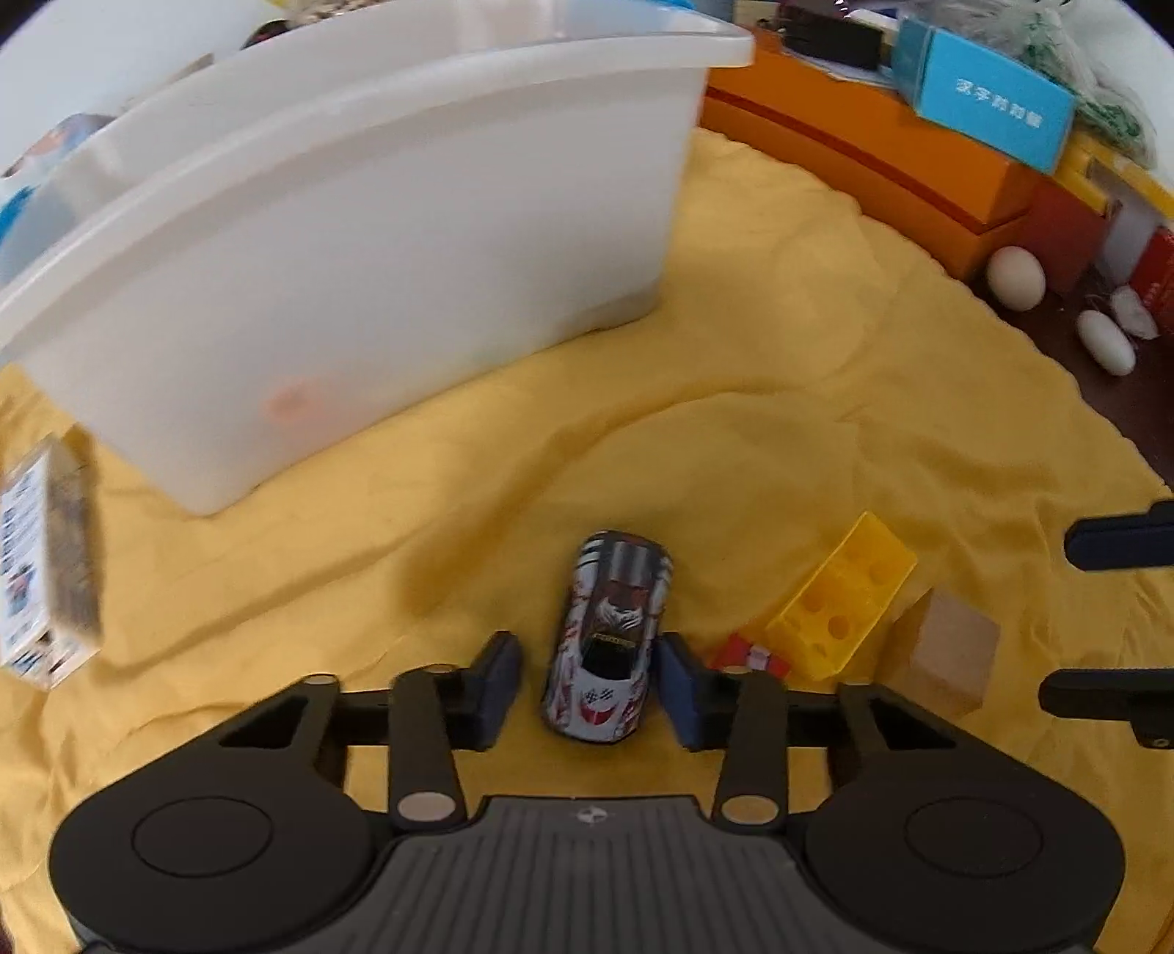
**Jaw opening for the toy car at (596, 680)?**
2.6 centimetres

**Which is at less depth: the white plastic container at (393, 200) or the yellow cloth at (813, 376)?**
The white plastic container is closest.

